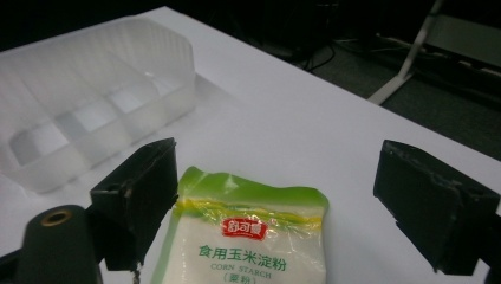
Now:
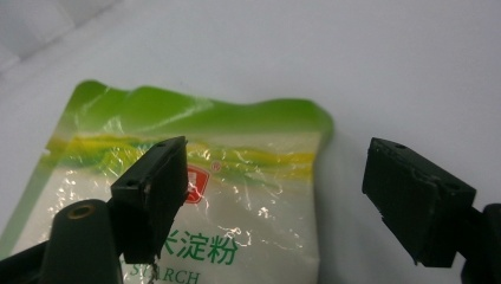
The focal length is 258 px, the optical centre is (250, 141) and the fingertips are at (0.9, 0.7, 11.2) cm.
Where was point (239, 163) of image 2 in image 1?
[283, 220]
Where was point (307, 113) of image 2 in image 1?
[315, 195]
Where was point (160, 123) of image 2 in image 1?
[235, 195]
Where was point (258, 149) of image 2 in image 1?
[293, 215]
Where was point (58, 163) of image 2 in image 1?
[182, 217]
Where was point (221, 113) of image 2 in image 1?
[267, 191]
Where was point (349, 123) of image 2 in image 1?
[338, 205]
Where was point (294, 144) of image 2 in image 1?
[311, 213]
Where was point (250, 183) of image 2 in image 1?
[290, 231]
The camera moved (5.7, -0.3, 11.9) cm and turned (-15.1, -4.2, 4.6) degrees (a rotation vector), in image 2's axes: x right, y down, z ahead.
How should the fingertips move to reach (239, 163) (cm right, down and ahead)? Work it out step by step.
Same point in image 1: (283, 220)
Lens distortion: small
With the camera's turn undone = (283, 220) rotated by (15.1, 4.2, -4.6) degrees = (304, 147)
Disparity in x = 304 - 239 = 65 px
Pixels from centre = 304 - 250 = 54 px
Depth = (focal length · move right - pixels from centre · move ahead) / disparity = (258 · 5.7 - 54 · 11.9) / 65 = (1470.6 - 642.6) / 65 = 828 / 65 = 12.7 cm
Right of the camera = (x - centre x) · depth / focal length = (239 - 250) · 12.7 / 258 = -0.5 cm
Down from the camera = (y - centre y) · depth / focal length = (163 - 141) · 12.7 / 258 = 1.1 cm
Offset = (right, down, depth) - fingertips = (-0.5, 1.1, 12.7) - (0.9, 0.7, 11.2) = (-1.4, 0.4, 1.5) cm
Would the fingertips close on that exact spot? maybe
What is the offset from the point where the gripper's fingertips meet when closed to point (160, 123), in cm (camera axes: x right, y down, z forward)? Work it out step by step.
Same point in image 1: (235, 195)
Lens distortion: small
With the camera's turn undone = (235, 195) rotated by (15.1, 4.2, -4.6) degrees = (256, 126)
Disparity in x = 256 - 160 = 96 px
Pixels from centre = 256 - 250 = 6 px
Depth = (focal length · move right - pixels from centre · move ahead) / disparity = (258 · 5.7 - 6 · 11.9) / 96 = (1470.6 - 71.4) / 96 = 1399.2 / 96 = 14.6 cm
Right of the camera = (x - centre x) · depth / focal length = (160 - 250) · 14.6 / 258 = -5.1 cm
Down from the camera = (y - centre y) · depth / focal length = (123 - 141) · 14.6 / 258 = -1.0 cm
Offset = (right, down, depth) - fingertips = (-5.1, -1.0, 14.6) - (0.9, 0.7, 11.2) = (-6.0, -1.7, 3.4) cm
Would the fingertips close on that exact spot? no
